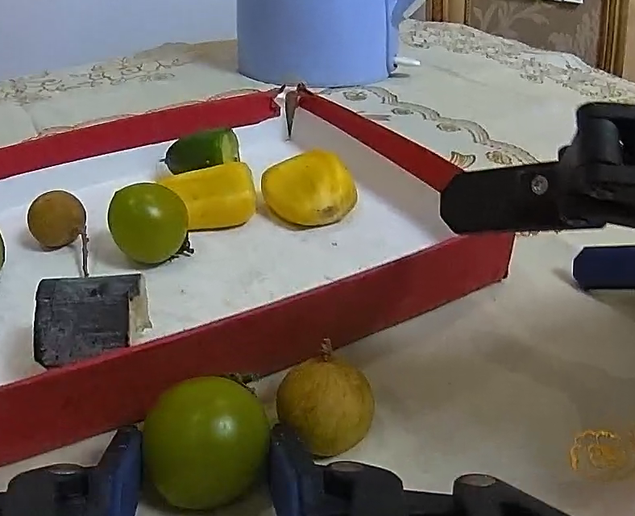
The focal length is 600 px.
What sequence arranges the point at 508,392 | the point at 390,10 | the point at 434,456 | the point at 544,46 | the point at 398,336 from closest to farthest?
the point at 434,456, the point at 508,392, the point at 398,336, the point at 390,10, the point at 544,46

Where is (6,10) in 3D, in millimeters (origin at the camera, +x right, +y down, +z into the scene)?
(-593, -508, 1012)

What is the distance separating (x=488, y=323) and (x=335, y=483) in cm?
14.7

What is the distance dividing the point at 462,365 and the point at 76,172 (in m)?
0.23

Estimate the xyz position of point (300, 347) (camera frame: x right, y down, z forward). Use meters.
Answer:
(-0.005, 0.029, 0.198)

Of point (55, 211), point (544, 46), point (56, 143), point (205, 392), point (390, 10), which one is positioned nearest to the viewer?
point (205, 392)

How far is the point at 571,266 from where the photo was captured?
0.27 metres

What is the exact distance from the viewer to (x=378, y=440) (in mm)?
177

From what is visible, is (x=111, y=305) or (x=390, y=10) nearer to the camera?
(x=111, y=305)

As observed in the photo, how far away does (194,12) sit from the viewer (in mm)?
1120

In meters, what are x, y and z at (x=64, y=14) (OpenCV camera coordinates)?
(-0.478, -0.492, 1.052)

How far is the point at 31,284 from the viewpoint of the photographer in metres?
0.23

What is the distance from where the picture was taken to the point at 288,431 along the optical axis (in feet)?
0.44

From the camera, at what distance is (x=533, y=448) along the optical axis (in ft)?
0.57

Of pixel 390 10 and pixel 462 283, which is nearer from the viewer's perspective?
pixel 462 283

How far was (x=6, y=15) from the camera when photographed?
3.342ft

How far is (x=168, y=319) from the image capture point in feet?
0.73

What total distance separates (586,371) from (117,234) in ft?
0.64

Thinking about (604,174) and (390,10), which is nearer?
(604,174)

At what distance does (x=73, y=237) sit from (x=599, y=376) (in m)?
0.23

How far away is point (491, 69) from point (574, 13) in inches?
20.93

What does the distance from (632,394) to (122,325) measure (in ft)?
0.58

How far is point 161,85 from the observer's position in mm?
513
